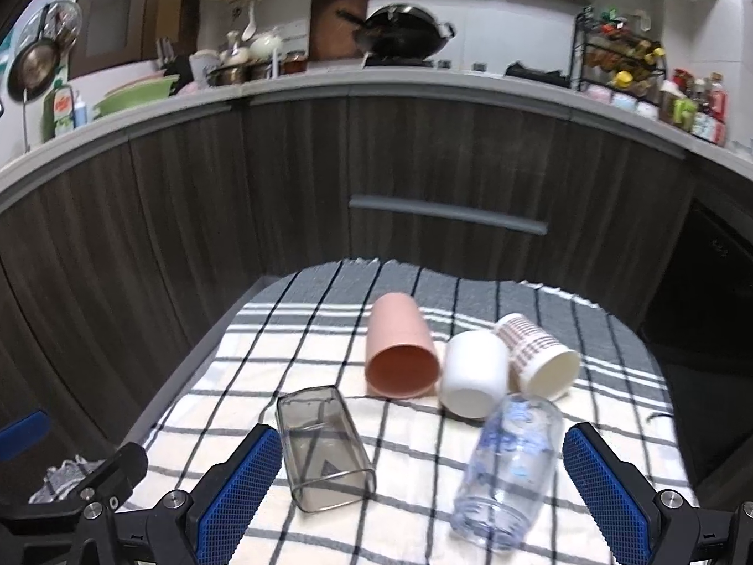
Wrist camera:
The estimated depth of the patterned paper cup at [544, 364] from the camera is 31.5 cm.
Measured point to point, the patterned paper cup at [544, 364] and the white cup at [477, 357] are 6.7 cm apart.
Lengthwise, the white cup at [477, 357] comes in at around 8.7 cm.
